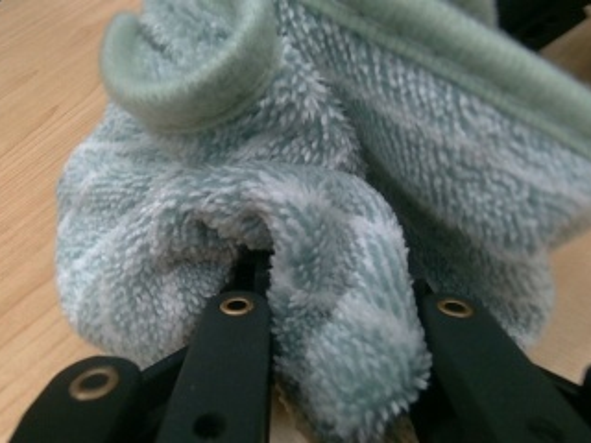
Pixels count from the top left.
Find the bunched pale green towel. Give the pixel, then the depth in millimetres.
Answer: 325,211, 78 millimeters
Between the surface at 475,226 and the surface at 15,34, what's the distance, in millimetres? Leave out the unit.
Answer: 369
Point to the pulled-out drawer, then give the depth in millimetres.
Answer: not in the image
